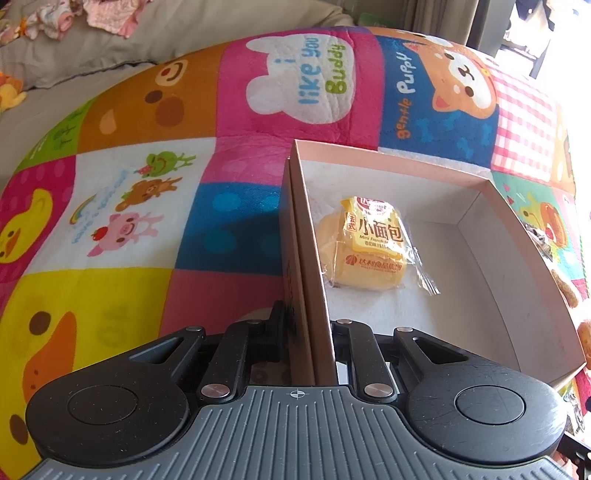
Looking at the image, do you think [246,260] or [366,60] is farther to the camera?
[366,60]

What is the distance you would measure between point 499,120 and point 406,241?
329mm

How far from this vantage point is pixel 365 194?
206mm

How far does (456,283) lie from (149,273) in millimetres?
238

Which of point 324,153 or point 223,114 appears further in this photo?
point 223,114

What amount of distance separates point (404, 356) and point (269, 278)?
0.11 m

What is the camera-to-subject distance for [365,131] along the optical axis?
0.31 meters

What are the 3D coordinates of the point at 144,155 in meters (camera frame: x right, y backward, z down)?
(-0.180, -0.276, -0.105)

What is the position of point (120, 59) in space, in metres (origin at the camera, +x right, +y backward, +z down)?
(-0.620, -0.645, -0.647)

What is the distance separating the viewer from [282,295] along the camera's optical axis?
0.568 feet

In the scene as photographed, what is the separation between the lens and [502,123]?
310 mm

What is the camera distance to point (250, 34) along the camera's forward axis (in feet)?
2.19

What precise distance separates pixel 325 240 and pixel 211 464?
0.459 ft

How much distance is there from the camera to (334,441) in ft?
0.14

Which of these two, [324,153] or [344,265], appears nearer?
[344,265]

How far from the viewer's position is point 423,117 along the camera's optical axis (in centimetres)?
30.4

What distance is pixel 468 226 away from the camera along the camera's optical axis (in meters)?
0.23

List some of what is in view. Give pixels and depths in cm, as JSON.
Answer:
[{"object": "wrapped mini bread", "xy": [369, 247], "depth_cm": 16.3}]
